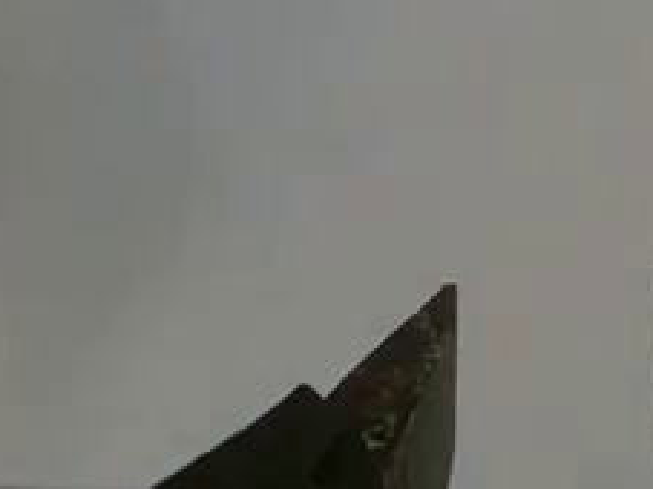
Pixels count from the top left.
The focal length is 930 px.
From the viewpoint of this photo, point (611, 217) is 232 mm away.
From where the picture was taken, point (637, 263) is about 227 mm away.
Measured point to point, point (582, 461) and point (611, 217) are 61 mm apart.
The vector from point (102, 162) to point (637, 263) has a length of 138 mm.
Relative to the camera, point (300, 438) sits at a depth of 68 mm.
In camera coordinates, point (257, 56) has a depth of 255 mm.
The real-world distance between point (372, 228) and point (300, 438) is approximately 169 mm.
